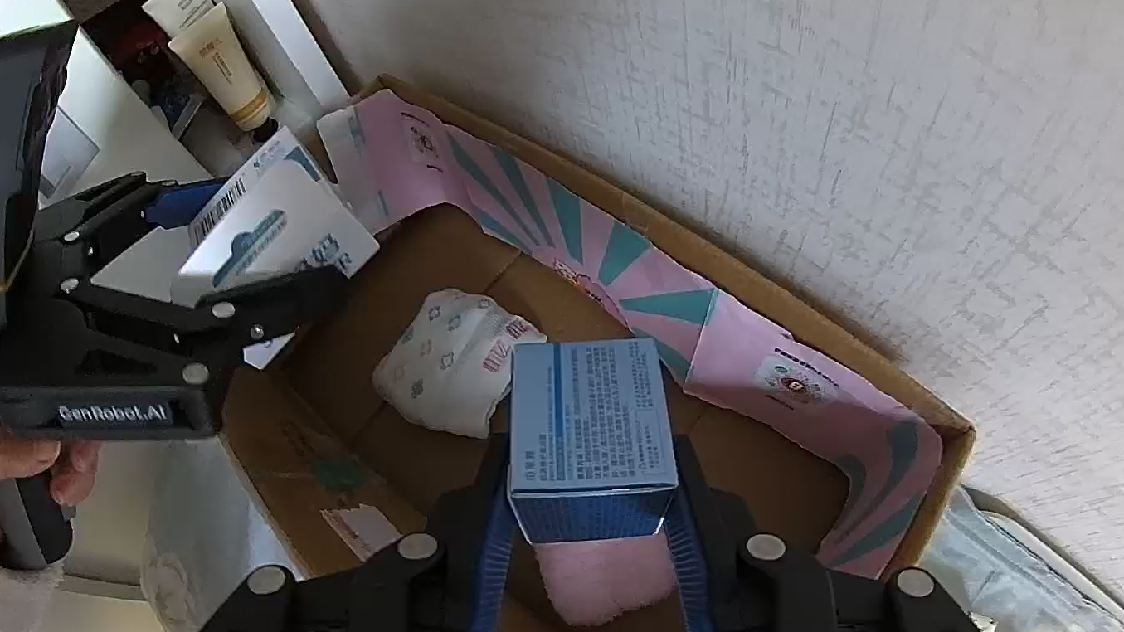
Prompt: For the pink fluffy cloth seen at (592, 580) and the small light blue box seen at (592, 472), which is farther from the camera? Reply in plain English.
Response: Between the pink fluffy cloth seen at (592, 580) and the small light blue box seen at (592, 472), the object deeper in the scene is the pink fluffy cloth.

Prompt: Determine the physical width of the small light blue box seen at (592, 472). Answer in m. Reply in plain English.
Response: The small light blue box seen at (592, 472) is roughly 0.033 m across.

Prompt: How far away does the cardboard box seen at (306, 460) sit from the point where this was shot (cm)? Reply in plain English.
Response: From the lens, the cardboard box seen at (306, 460) is about 19.6 cm away.

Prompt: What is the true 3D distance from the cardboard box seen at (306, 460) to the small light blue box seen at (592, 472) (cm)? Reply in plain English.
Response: The distance separating the cardboard box seen at (306, 460) and the small light blue box seen at (592, 472) is roughly 16.3 cm.

